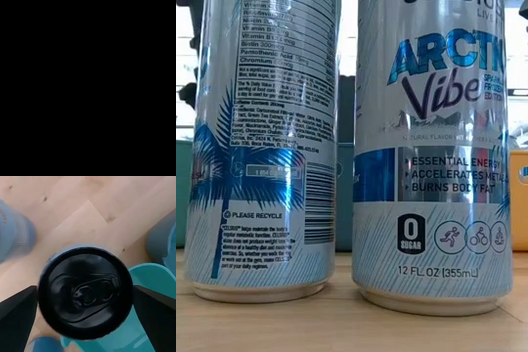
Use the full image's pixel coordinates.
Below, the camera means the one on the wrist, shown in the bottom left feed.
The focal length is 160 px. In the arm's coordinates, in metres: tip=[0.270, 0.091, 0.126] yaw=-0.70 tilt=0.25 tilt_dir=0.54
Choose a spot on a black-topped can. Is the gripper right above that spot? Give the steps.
Black-topped can: pixel (84, 292)
Spot straight below the gripper: (87, 293)
Offset right in the picture: about -0.005 m
Offset up in the picture: about 0.005 m
Picture right, in the arm's axes = (cos(yaw), sin(yaw)) = (cos(-0.70), sin(-0.70)) = (0.765, -0.644)
Picture up, in the arm's axes = (-sin(yaw), cos(yaw)) = (0.644, 0.765)
Move = offset right * picture right + offset up * picture up = -0.005 * (0.765, -0.644) + 0.005 * (0.644, 0.765) = (-0.001, 0.007) m
New position = tip + move = (0.270, 0.091) + (-0.001, 0.007) = (0.269, 0.098) m
Distance to move = sqrt((-0.001)^2 + 0.007^2) = 0.007 m
Lined up (within 0.02 m)? 0.007 < 0.02, so yes
